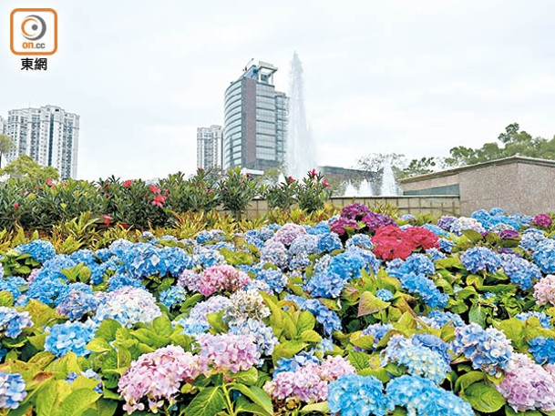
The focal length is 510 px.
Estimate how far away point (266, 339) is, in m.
1.169
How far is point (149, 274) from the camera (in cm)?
129.3
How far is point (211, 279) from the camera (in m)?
1.265
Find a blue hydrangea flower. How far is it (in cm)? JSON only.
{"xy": [417, 358], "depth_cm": 114.5}
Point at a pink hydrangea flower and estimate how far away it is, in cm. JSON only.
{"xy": [308, 380], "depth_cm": 115.4}
